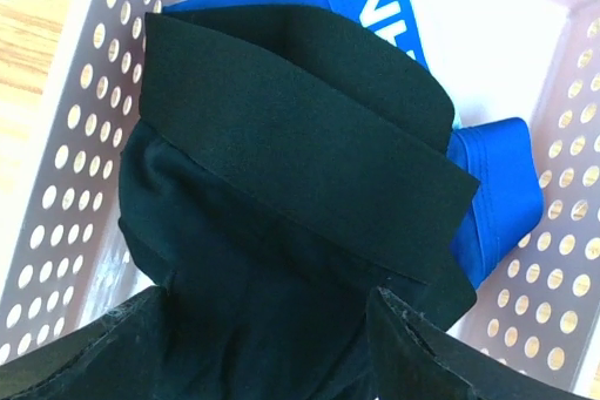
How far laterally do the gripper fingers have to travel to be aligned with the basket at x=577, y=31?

Just about 147 mm to the right.

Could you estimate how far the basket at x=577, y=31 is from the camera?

It's roughly 244 mm from the lens.

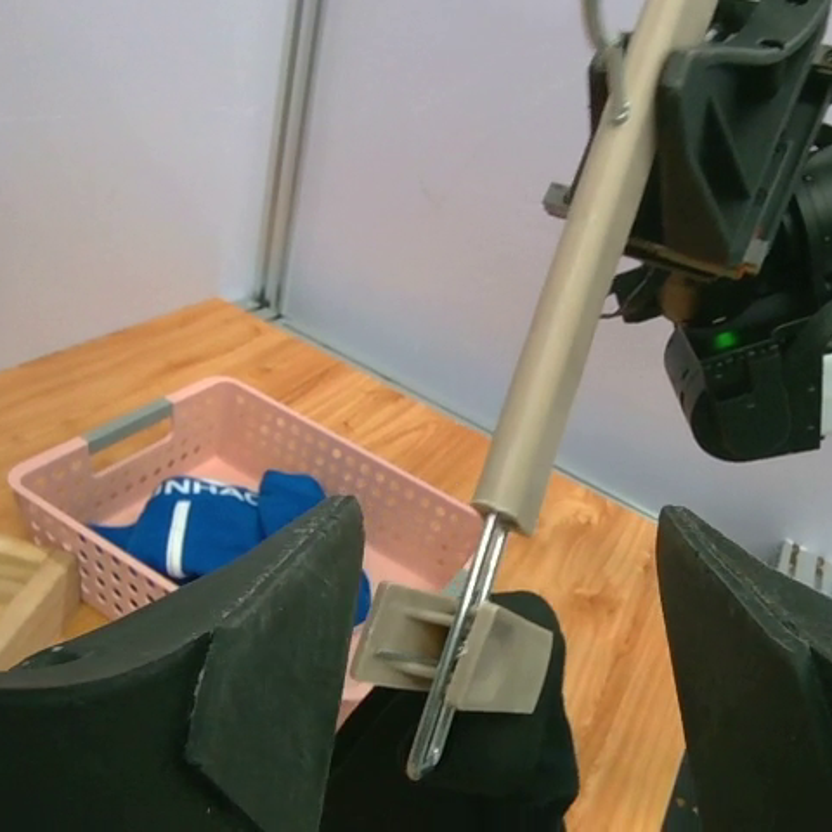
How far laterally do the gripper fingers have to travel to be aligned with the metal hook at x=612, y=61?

Just about 23 mm to the right.

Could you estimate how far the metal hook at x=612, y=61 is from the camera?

It's roughly 180 mm from the lens.

